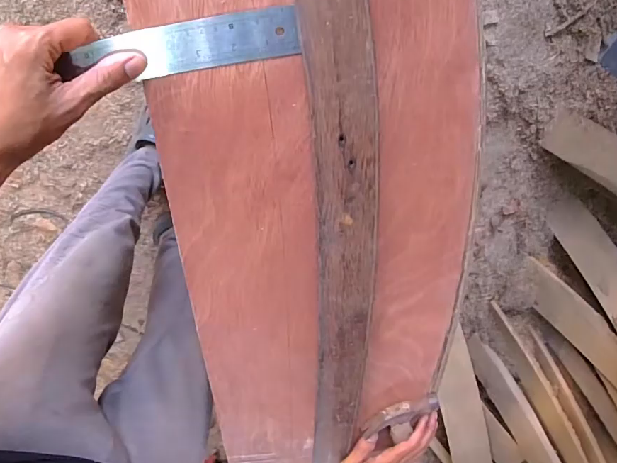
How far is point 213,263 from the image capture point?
372 mm

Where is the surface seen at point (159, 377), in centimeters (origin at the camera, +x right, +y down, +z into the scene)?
(-21.3, 22.8, 61.2)

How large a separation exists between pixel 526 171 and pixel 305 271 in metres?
1.24

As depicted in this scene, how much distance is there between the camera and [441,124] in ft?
1.13

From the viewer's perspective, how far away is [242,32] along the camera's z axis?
276 mm

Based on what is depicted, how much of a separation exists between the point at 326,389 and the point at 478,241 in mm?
1117

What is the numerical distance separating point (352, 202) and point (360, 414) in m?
0.32

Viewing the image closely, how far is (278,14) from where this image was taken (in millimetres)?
274

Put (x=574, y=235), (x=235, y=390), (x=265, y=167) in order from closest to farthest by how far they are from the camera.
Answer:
1. (x=265, y=167)
2. (x=235, y=390)
3. (x=574, y=235)

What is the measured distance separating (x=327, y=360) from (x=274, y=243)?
153 mm

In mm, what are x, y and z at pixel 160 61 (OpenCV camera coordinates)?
(-100, -120, 276)

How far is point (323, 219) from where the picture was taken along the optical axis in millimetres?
357

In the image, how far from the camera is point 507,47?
110.0 centimetres

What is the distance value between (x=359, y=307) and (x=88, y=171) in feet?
3.02

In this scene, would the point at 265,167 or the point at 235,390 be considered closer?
the point at 265,167

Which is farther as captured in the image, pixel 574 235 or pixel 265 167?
pixel 574 235

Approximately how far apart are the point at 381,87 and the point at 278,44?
86 millimetres

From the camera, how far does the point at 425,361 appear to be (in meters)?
0.49

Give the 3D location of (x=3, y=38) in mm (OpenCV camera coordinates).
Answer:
(-186, -122, 203)

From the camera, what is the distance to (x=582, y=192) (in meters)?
1.19

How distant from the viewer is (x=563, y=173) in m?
1.26

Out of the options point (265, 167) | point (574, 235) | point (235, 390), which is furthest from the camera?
point (574, 235)
